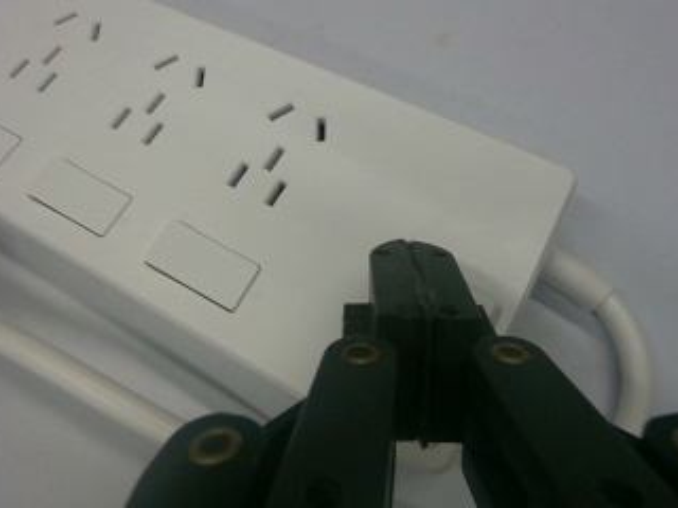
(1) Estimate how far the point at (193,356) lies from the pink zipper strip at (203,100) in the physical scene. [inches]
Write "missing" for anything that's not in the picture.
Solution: missing
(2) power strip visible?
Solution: yes
